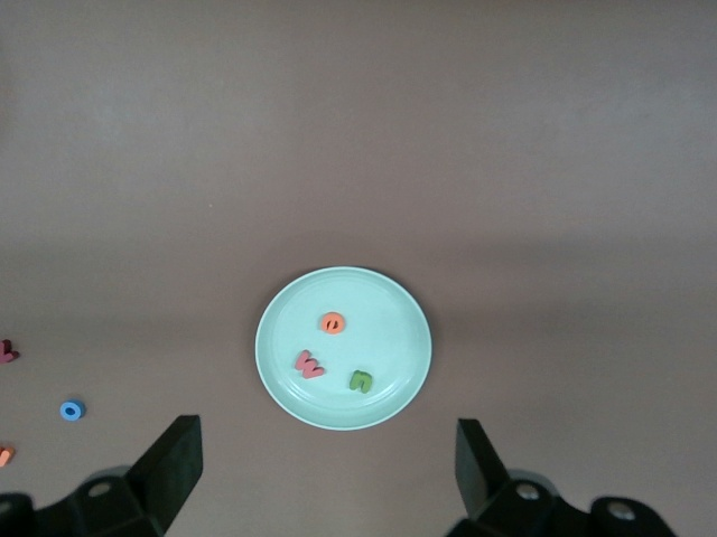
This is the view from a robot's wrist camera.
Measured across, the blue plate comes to 7.8 inches.
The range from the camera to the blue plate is 19.9 inches.
